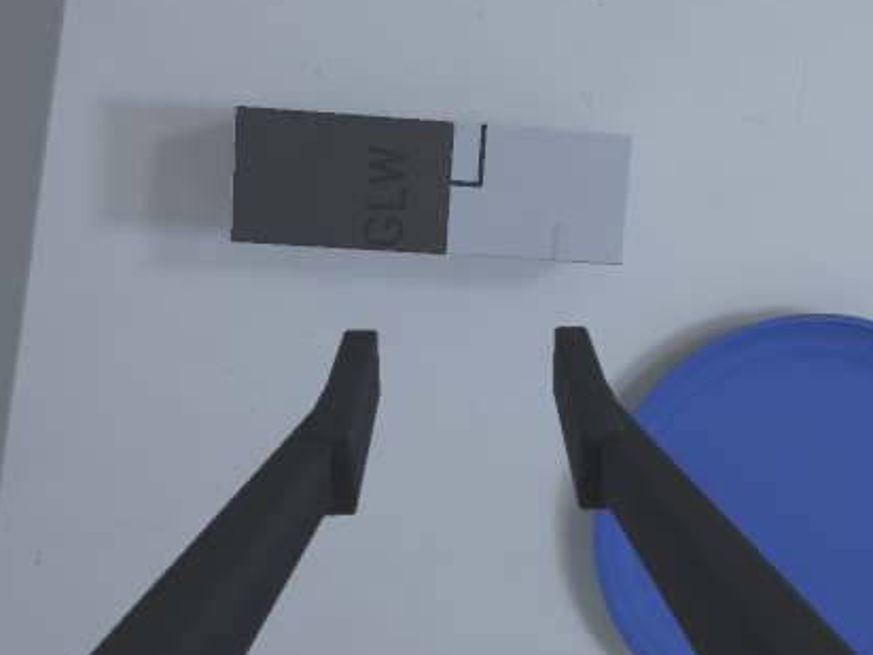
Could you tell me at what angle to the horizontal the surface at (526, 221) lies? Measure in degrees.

Approximately 0 degrees.

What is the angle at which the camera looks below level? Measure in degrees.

Approximately 78 degrees.

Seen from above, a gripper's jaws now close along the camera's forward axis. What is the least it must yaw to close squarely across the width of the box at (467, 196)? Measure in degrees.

Approximately 3 degrees.

